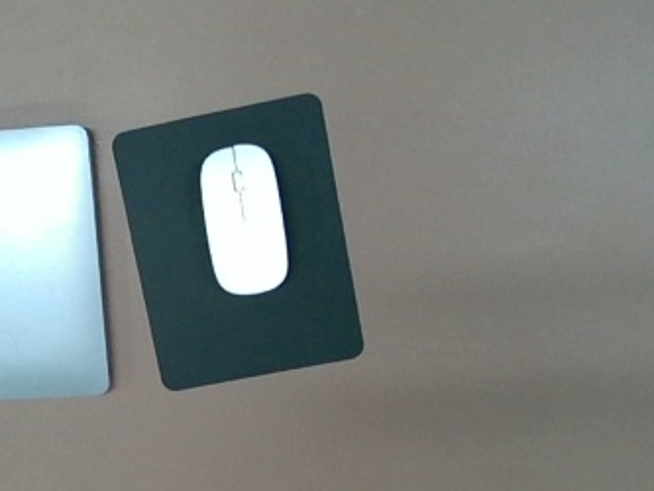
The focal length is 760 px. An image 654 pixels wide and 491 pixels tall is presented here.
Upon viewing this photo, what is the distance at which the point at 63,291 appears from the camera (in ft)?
1.89

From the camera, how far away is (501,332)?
0.62 meters

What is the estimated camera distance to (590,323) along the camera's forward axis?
0.63 meters

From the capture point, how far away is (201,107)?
58.9 cm

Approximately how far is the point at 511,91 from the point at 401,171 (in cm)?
10.1

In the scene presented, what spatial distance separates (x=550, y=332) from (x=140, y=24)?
0.40 meters

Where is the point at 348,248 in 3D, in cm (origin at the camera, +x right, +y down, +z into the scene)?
(1.5, 0.3, 60.5)

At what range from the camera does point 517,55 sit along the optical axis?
0.61 meters

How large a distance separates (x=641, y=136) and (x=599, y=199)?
5.5cm

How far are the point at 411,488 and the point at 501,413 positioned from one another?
0.09m

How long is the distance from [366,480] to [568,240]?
246 millimetres

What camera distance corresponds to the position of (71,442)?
0.59 metres

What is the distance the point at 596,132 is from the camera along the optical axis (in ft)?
2.04

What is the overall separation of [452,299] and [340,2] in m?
0.24

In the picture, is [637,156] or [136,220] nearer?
[136,220]

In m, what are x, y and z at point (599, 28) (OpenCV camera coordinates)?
(0.200, -0.159, 0.617)

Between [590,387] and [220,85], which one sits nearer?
[220,85]

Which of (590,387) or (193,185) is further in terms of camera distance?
(590,387)

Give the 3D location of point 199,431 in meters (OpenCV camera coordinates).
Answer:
(-0.103, 0.150, 0.600)

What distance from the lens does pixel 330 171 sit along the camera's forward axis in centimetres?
60.0

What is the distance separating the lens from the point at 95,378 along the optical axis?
1.910ft
